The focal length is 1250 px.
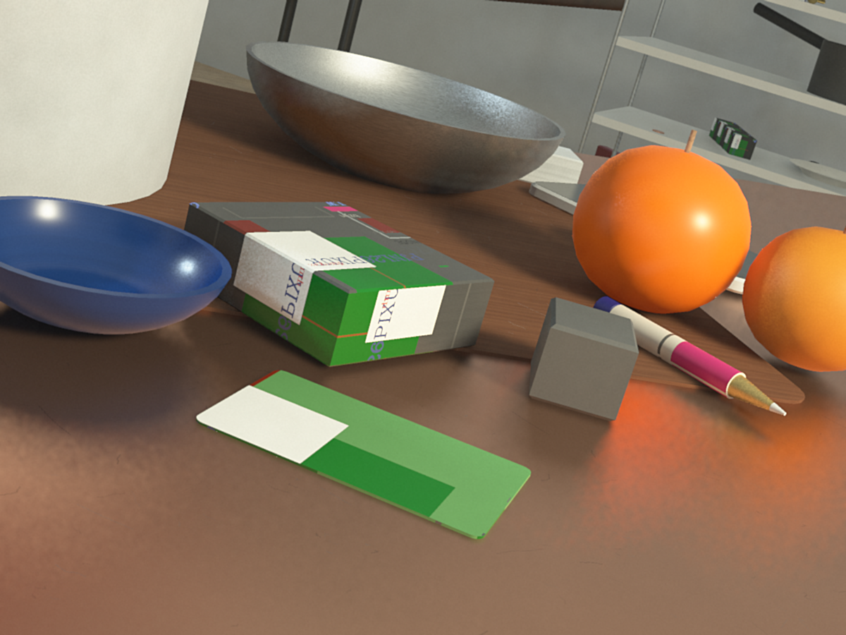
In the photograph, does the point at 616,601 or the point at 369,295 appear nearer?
the point at 616,601

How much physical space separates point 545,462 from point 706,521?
5.1cm

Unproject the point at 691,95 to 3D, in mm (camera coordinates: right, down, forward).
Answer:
(826, -683, 3848)

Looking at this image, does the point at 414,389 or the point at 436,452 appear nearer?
the point at 436,452

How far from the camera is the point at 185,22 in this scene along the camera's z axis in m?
0.50

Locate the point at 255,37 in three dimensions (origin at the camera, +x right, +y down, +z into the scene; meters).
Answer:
(-0.587, -0.982, 4.379)

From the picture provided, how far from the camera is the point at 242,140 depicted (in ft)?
2.23

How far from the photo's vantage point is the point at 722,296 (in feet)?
2.11

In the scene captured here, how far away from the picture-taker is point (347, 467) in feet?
1.11

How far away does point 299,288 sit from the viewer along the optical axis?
1.336 ft

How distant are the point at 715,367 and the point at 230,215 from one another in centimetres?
19.4

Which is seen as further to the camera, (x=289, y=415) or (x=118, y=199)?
(x=118, y=199)

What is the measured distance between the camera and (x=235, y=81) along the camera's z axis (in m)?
4.32

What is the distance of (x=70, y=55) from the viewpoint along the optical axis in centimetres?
45.9

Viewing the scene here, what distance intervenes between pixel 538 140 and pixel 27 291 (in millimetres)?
350

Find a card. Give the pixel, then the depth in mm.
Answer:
(371, 451), 352 mm

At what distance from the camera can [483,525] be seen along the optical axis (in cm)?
32.8

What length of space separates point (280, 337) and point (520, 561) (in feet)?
0.45
